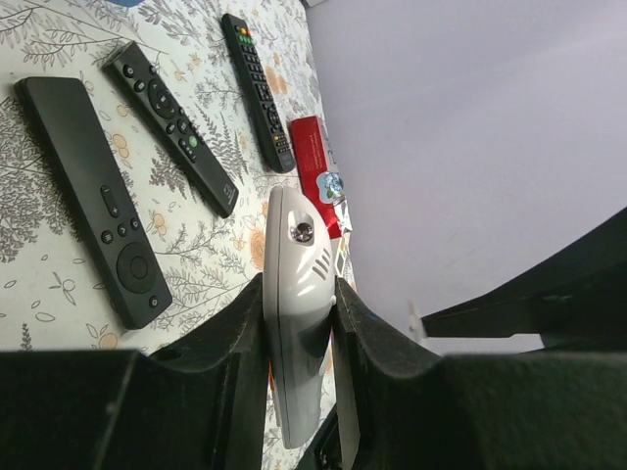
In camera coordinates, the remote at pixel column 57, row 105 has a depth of 206 mm.
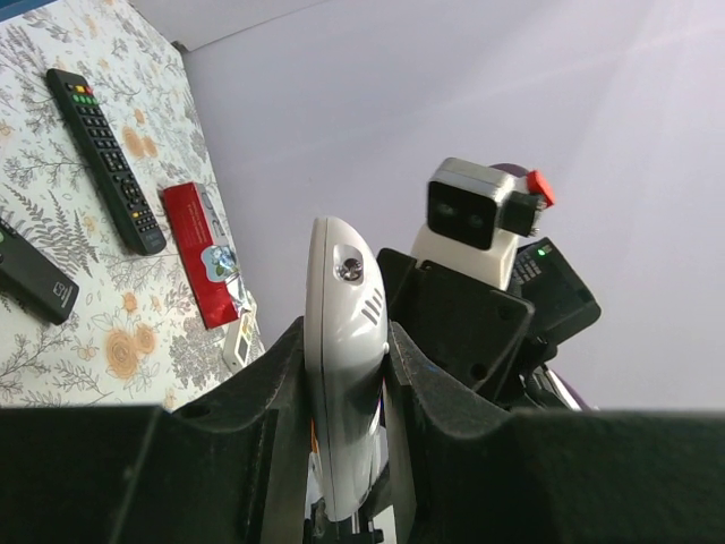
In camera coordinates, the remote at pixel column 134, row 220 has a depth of 431 mm.
